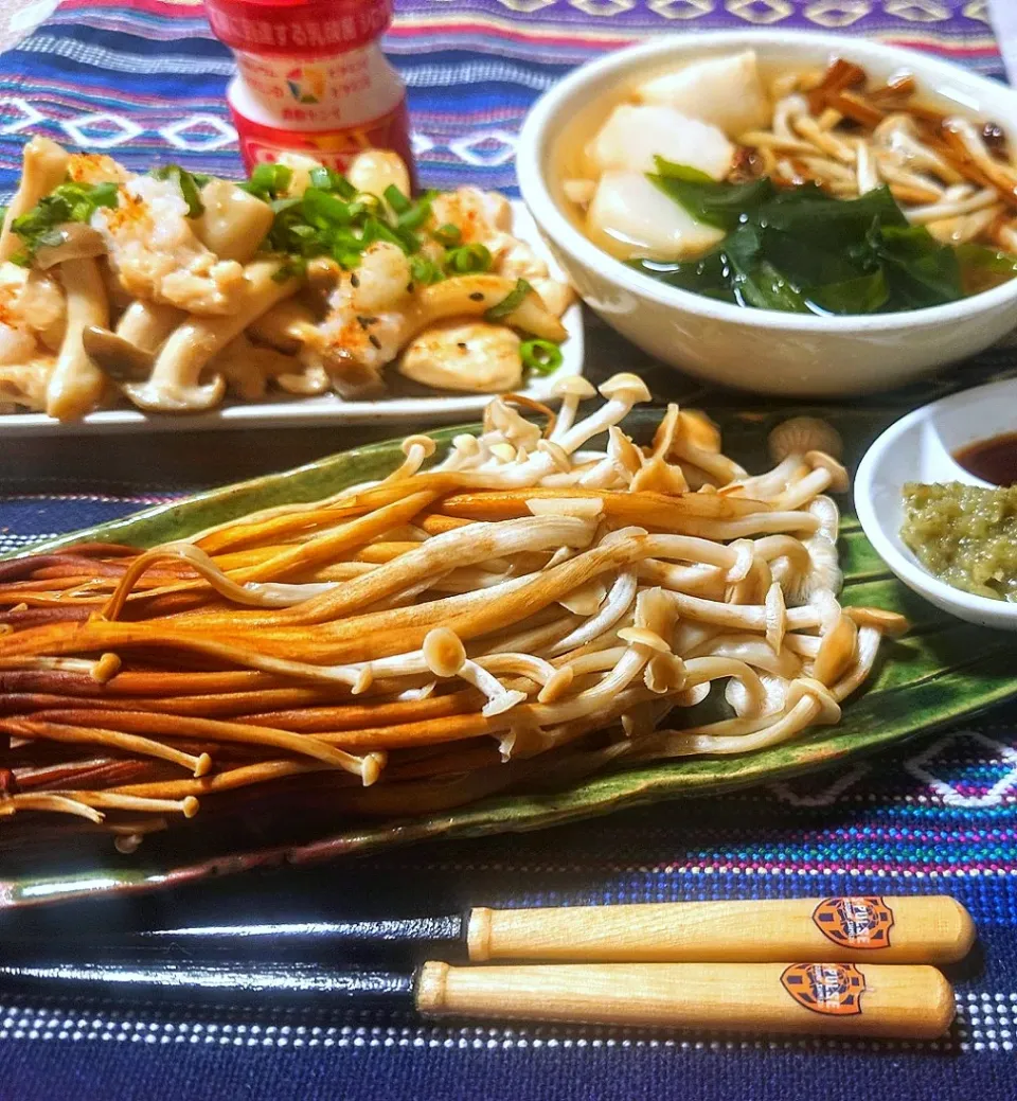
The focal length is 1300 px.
depth of the orange logo on chopstick at 825,988: 204 mm
the white enoki mushroom at 470,672 distance from viewpoint: 220 mm
the spot at 179,770/the spot at 85,245 farther from lens: The spot at 85,245
distance camera to the shimeji mushroom at 206,344: 278 mm
the shimeji mushroom at 206,344 → the spot at 85,245 length: 33 mm
the white mushroom cap at 803,439 depth value: 265 mm
